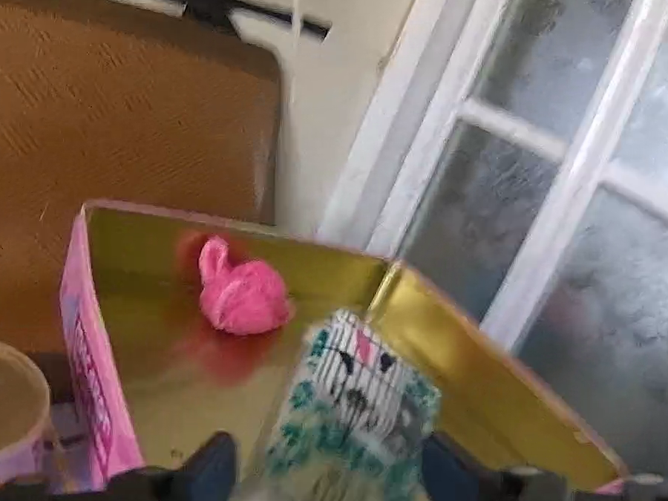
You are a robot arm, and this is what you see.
If the open pink box at 102,400 were picked up and set down at the pink soft ball, which way would it have moved across the image: left or right?
right
Is the gripper opening of 50 millimeters too narrow to fit around the pink soft ball? (yes/no)
yes
Which vertical direction in the frame gets the open pink box at 102,400 over to the pink soft ball?
up
With the open pink box at 102,400 as the destination, does the pink soft ball travel closer to the camera or farther from the camera?
closer
